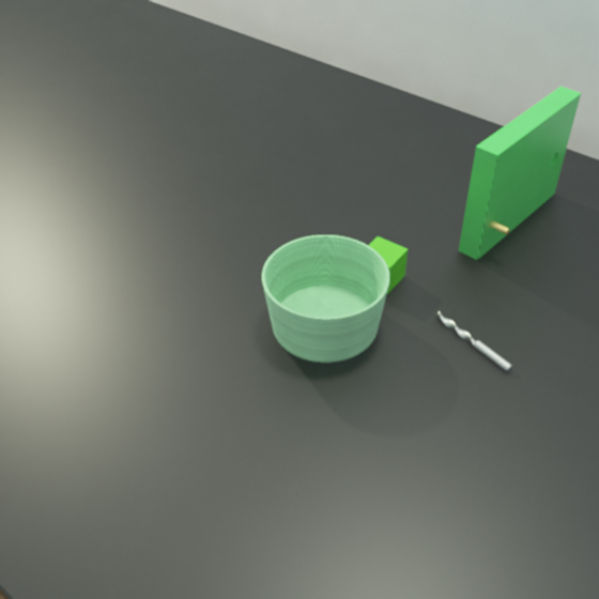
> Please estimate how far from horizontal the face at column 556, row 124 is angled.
90 degrees
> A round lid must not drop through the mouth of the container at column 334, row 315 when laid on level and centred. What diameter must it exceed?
11.6 centimeters
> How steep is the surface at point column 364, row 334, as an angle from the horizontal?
83 degrees
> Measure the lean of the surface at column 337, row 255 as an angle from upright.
6 degrees
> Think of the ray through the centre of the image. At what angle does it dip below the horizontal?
43 degrees
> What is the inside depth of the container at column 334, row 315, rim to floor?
6.0 centimeters
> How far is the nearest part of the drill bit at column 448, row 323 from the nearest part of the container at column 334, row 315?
5.8 centimeters
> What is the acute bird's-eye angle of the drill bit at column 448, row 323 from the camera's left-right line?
52 degrees
